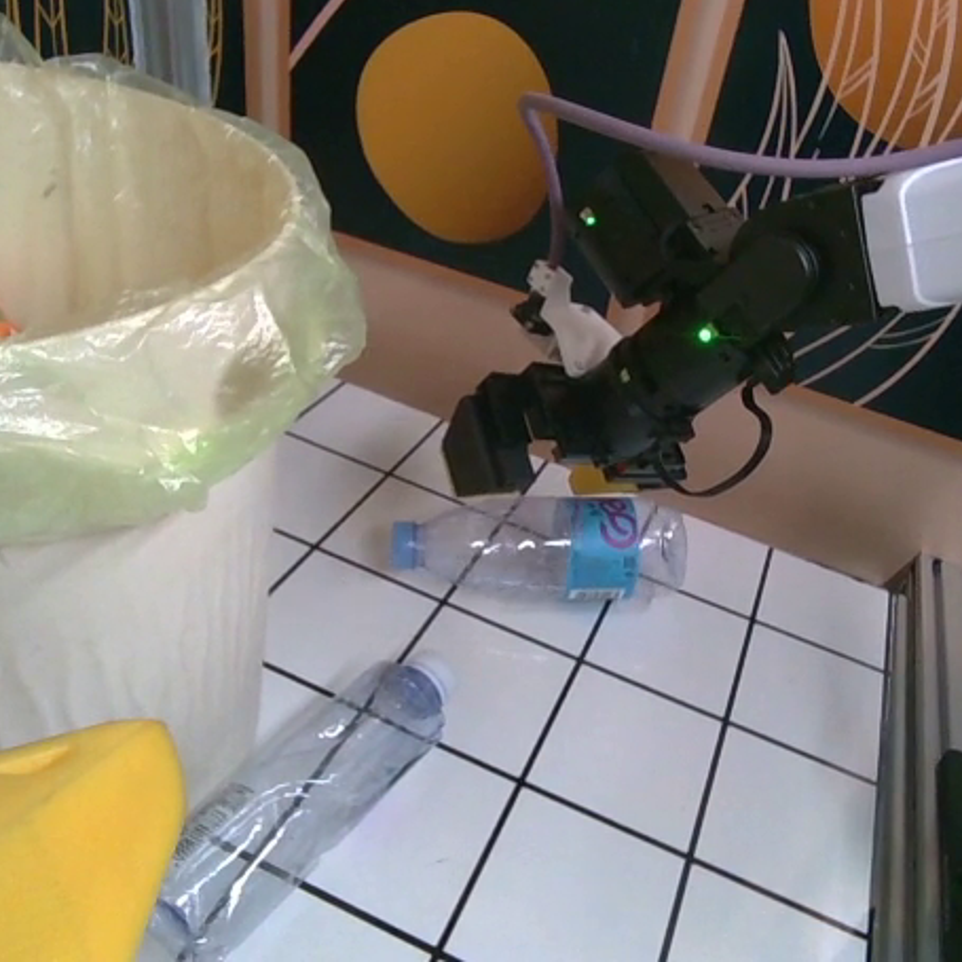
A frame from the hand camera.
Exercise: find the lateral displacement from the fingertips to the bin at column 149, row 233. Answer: 0.208 metres to the left
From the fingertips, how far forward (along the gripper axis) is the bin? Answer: 0.331 metres
